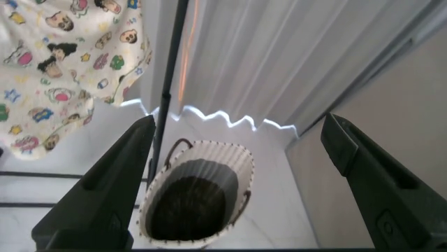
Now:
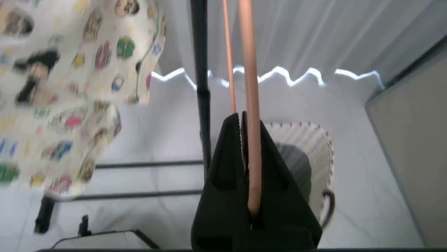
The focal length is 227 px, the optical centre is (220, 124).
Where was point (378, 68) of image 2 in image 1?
[295, 123]
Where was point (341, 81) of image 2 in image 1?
[268, 129]
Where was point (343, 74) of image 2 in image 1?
[270, 123]
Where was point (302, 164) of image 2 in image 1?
[232, 180]
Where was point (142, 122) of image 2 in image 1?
[92, 137]
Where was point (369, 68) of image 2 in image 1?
[288, 121]
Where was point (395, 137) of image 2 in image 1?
[304, 174]
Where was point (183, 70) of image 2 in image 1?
[139, 100]
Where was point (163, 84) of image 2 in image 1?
[120, 108]
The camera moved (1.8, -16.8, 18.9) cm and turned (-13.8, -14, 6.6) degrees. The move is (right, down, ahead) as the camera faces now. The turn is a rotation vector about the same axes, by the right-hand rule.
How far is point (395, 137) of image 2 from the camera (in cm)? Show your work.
Same point in image 1: (304, 174)
Lens distortion: too large to triangulate
Depth ≈ 112.7 cm
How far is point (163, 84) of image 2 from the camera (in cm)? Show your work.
Same point in image 1: (120, 108)
Lens distortion: small
Corrected for the turn = (120, 108) rotated by (13.8, 14, -6.6) degrees = (174, 63)
Disparity in y = 63 - 84 = -21 px
Pixels from centre = 63 - 124 = -61 px
Depth = (focal length · move down - pixels from centre · move ahead) / disparity = (227 · (-16.8) - (-61) · 18.9) / (-21) = (-3813.6 - (-1152.9)) / (-21) = -2660.7 / (-21) = 126.7 cm
